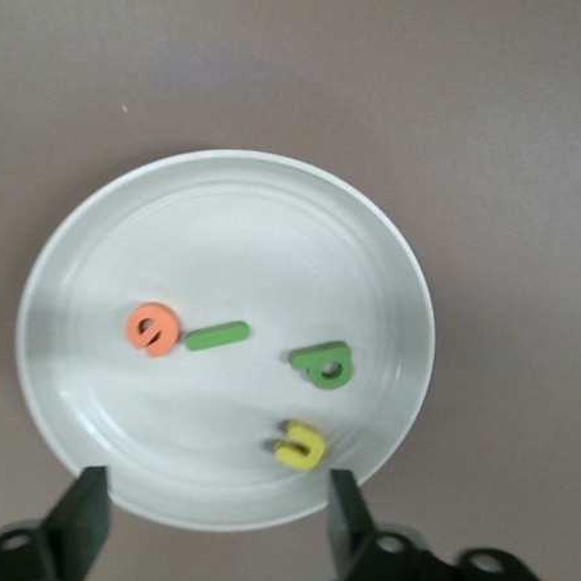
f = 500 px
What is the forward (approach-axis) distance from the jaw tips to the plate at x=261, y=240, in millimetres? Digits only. 89
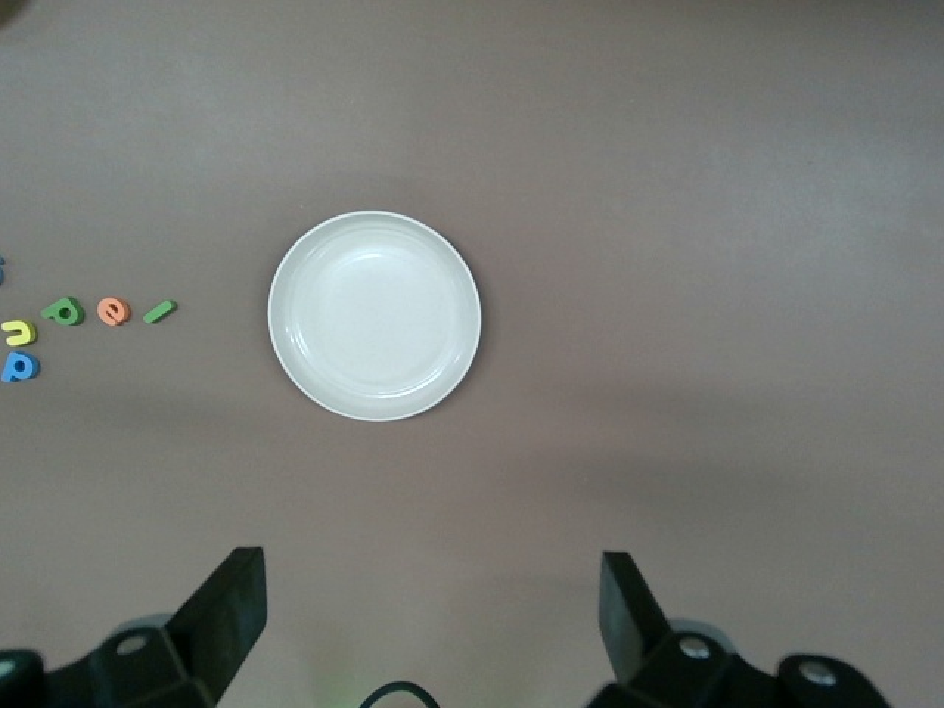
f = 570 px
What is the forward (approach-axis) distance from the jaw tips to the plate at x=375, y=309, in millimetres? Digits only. 399
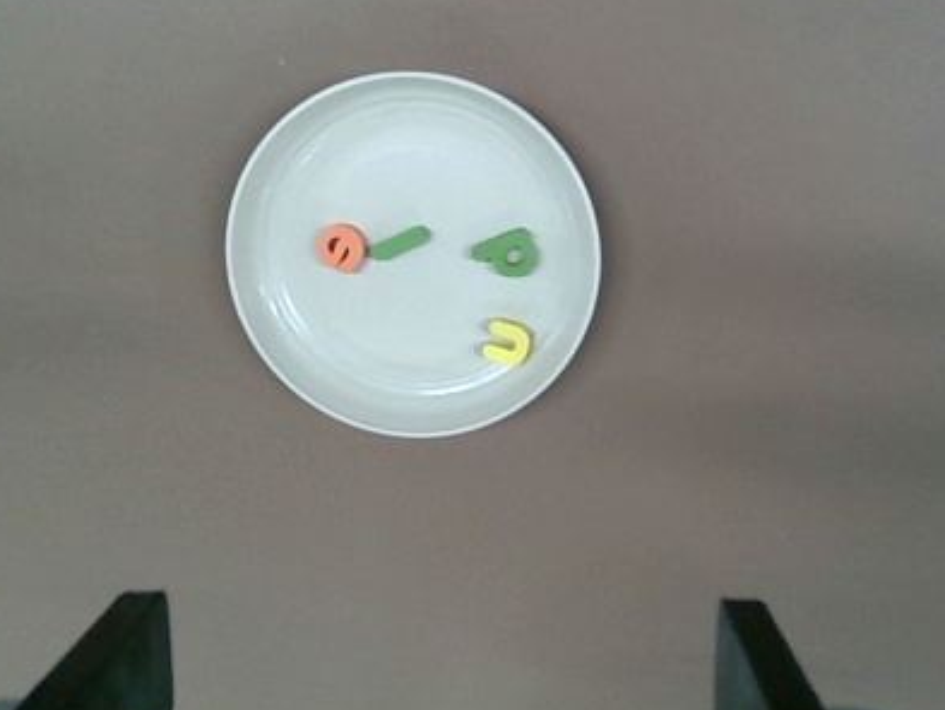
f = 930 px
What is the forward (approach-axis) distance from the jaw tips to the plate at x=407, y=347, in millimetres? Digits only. 362
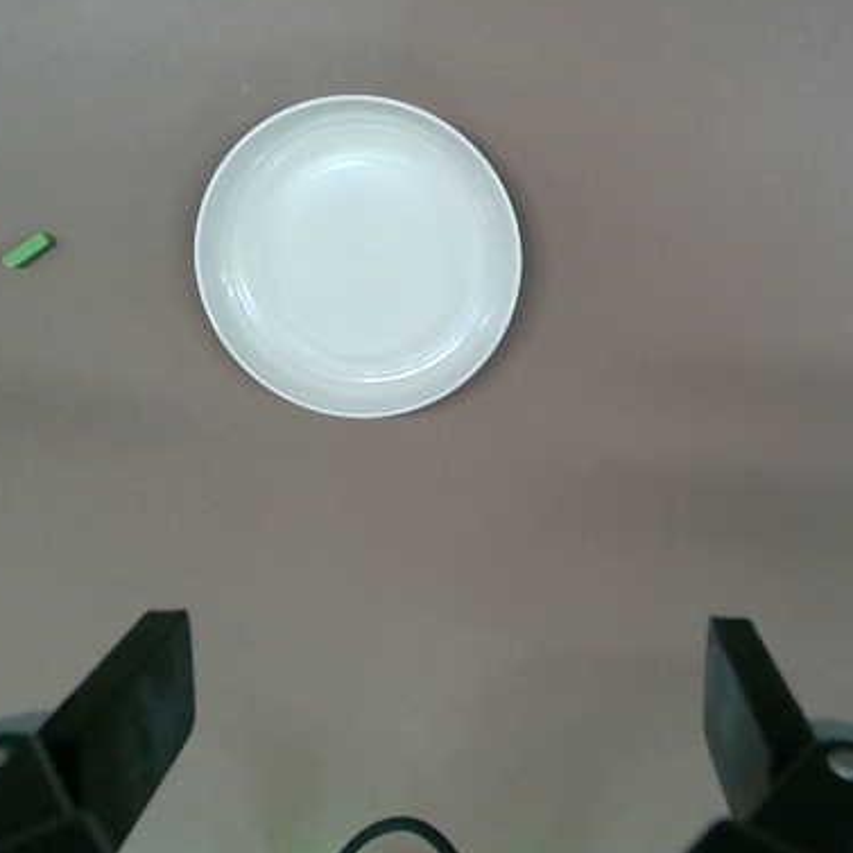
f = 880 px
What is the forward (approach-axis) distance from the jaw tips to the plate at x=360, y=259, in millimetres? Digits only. 400
